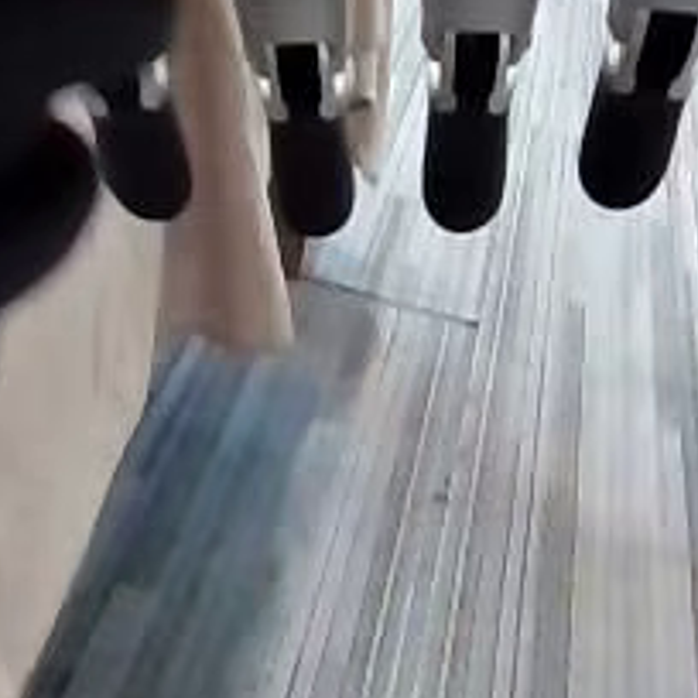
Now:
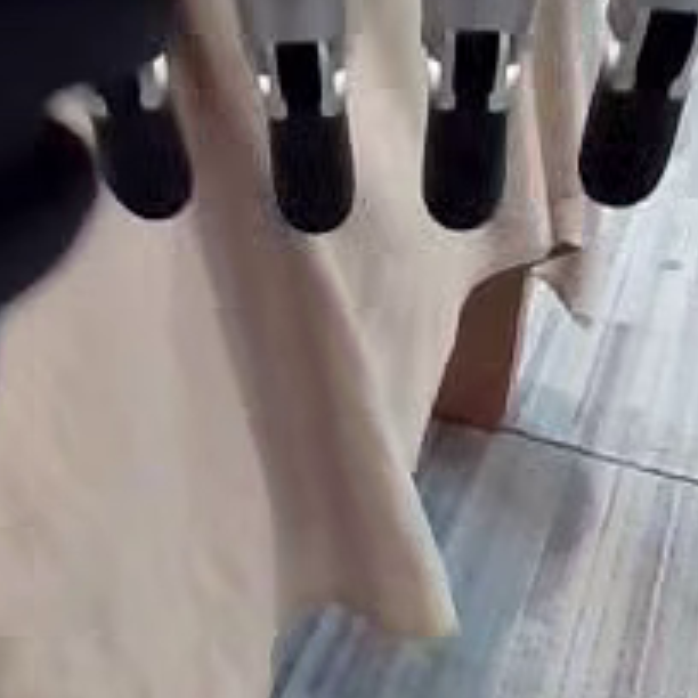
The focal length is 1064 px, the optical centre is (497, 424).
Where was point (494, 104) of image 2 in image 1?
on the gripper
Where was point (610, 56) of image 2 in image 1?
on the gripper
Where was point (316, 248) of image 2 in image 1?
hidden
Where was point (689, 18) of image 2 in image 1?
on the gripper
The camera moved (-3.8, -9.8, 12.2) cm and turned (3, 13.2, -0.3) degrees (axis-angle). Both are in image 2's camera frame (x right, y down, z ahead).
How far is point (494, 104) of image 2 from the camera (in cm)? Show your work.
In image 1: it moves with the camera, so can't triangulate
Depth by eye ≈ 16.3 cm
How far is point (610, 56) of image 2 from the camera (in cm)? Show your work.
In image 1: it moves with the camera, so can't triangulate
Depth by eye ≈ 15.4 cm
